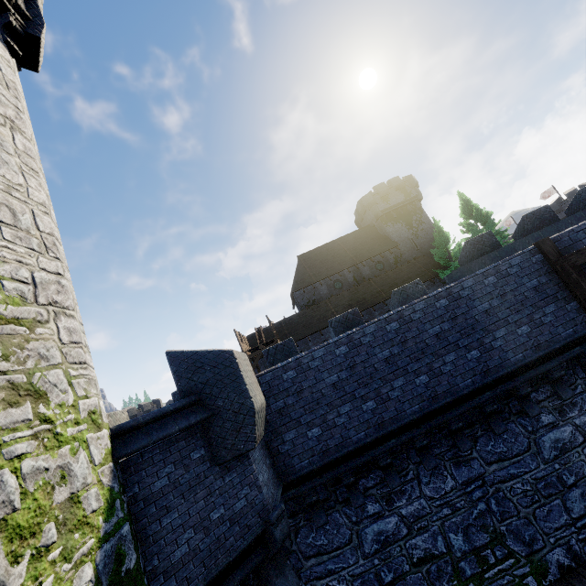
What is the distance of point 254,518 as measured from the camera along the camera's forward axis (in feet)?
16.8

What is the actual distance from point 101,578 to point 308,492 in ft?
16.0

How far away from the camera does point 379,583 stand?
6.79 metres

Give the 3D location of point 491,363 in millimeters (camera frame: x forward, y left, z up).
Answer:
(7473, -5056, -1810)

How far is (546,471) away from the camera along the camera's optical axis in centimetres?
725

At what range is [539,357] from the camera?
743 centimetres

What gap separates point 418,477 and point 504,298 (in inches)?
204

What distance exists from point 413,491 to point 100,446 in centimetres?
708

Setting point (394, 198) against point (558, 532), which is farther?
point (394, 198)

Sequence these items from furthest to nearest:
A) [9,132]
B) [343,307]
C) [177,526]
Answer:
[343,307]
[9,132]
[177,526]

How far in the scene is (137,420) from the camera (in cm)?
466

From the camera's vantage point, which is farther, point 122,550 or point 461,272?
point 461,272

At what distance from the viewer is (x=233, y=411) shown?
5.35m

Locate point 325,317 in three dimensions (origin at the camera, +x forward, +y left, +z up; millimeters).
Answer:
(33656, -3734, -2787)

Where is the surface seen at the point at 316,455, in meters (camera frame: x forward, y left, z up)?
(7.09, -0.56, -3.93)

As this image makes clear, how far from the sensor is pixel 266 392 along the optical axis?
7.50m

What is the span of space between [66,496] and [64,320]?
229 centimetres

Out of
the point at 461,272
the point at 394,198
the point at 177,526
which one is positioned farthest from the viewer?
the point at 394,198

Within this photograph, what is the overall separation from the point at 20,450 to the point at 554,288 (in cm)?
1109

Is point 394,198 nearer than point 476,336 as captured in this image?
No

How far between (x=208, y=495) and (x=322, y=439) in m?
3.15

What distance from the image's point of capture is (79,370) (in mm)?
4145

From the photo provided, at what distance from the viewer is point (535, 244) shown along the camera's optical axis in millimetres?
8219
